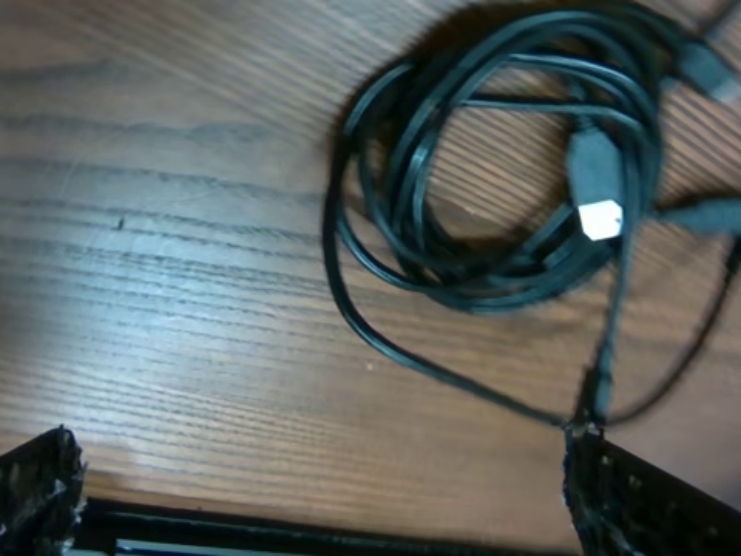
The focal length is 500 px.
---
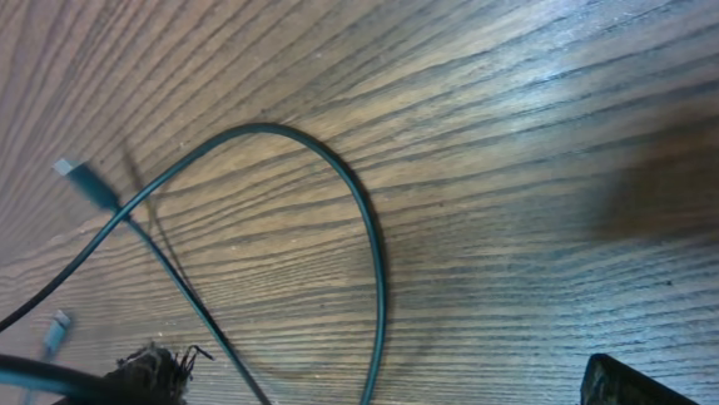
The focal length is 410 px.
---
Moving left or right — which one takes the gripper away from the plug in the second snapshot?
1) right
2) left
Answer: 1
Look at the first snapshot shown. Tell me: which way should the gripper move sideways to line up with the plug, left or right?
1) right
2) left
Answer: 1
